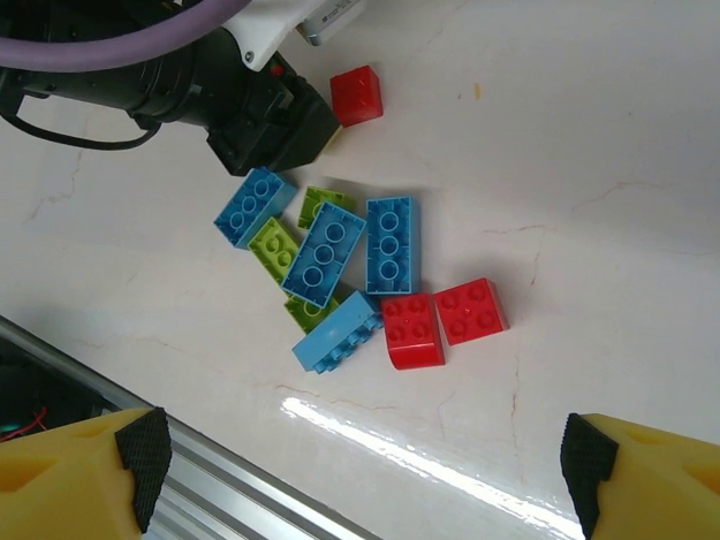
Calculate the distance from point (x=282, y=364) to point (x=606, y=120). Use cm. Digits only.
27.5
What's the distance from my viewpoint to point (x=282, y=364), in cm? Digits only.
34.6
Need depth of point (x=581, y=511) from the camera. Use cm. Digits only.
8.8
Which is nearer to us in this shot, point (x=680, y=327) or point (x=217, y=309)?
point (x=680, y=327)
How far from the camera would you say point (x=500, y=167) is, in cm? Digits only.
29.5
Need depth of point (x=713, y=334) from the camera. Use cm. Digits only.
24.1
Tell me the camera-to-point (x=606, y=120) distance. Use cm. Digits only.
27.2
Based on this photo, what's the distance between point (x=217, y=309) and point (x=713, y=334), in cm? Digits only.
33.7
